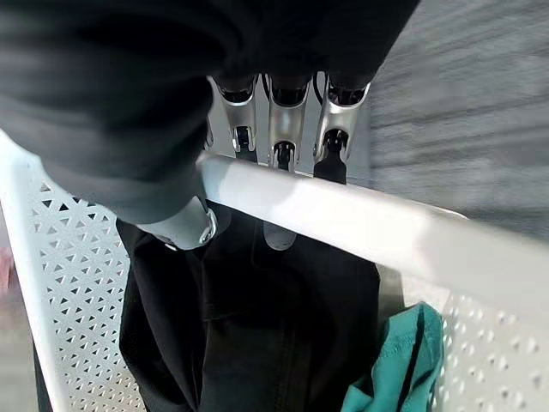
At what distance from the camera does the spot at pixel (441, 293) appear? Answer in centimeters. About 14.7 centimeters.
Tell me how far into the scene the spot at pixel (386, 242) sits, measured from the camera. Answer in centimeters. About 7.2 centimeters.
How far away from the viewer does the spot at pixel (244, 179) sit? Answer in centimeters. About 8.7 centimeters.
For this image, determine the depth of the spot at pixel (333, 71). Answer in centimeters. About 7.6 centimeters.
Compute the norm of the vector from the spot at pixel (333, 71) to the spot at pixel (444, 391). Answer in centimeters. About 15.0 centimeters.
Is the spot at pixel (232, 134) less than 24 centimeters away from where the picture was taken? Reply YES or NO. YES.
